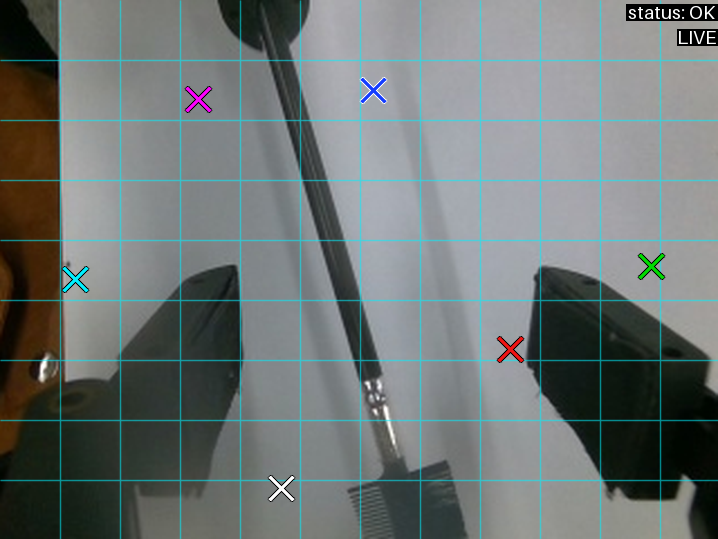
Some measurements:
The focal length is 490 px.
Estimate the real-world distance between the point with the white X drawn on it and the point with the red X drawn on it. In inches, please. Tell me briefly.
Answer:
That's roughly 3.5 in.
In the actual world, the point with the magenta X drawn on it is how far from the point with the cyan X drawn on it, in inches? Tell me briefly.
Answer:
3.2 in
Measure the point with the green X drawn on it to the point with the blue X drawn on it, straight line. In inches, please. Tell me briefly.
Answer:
Looks like 4.4 in.
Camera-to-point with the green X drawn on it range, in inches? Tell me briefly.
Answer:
Somewhere near 6.5 in.
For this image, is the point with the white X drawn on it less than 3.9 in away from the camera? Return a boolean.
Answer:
False
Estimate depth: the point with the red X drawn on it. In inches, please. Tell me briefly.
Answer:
I'd say 6.4 in.
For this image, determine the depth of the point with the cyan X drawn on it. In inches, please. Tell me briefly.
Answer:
About 6.8 in.
